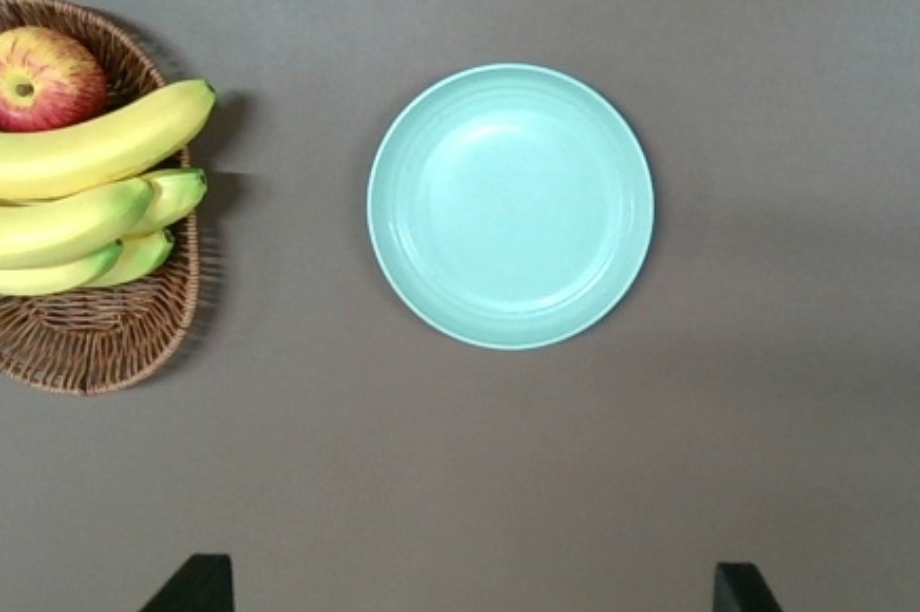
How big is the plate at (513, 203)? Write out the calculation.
Real span ~ 19.9 cm
Opposite edges: (368, 206), (655, 206)
Span in pixels = 655 - 368 = 287 px
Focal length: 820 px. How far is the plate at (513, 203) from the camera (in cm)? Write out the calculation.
Depth = focal length * real span / span in pixels = 820 * 19.9 / 287 = 56.9 cm
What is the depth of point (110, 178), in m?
0.514
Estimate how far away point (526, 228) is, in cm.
59.0
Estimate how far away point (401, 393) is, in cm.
62.9
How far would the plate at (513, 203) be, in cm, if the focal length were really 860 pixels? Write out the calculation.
Depth = focal length * real span / span in pixels = 860 * 19.9 / 287 = 59.6 cm
